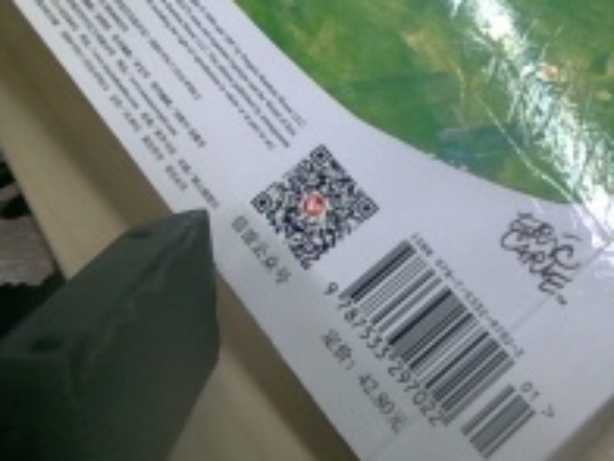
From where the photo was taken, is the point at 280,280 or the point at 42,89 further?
the point at 42,89

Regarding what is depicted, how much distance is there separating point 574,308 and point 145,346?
5.0cm

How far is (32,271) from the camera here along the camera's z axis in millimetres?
253

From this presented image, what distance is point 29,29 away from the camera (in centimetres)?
20.3

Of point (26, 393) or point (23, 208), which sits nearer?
point (26, 393)

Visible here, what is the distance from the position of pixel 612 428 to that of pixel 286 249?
5.9 centimetres

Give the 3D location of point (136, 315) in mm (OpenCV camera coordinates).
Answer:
(-17, 8, 73)

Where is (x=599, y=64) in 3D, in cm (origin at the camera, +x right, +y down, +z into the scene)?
(4.1, -2.3, 8.9)

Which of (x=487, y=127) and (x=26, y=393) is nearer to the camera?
(x=26, y=393)

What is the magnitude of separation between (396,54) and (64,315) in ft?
0.183

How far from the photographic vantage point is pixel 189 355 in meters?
0.086

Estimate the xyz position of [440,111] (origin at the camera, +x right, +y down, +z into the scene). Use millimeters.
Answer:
(19, -17, 93)

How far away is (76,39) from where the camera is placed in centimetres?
12.4

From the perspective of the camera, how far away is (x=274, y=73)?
0.113 m

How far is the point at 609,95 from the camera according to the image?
88 millimetres

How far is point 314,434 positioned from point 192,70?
0.064 metres

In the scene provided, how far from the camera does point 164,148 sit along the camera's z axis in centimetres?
11.6

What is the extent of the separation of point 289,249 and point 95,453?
37 millimetres

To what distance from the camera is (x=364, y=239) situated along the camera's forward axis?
91 millimetres

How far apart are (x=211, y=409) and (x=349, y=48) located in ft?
0.225

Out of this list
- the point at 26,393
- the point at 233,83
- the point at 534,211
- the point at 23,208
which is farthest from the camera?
the point at 23,208

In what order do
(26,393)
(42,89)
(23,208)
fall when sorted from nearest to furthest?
(26,393) → (42,89) → (23,208)

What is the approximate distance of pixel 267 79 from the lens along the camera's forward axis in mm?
113
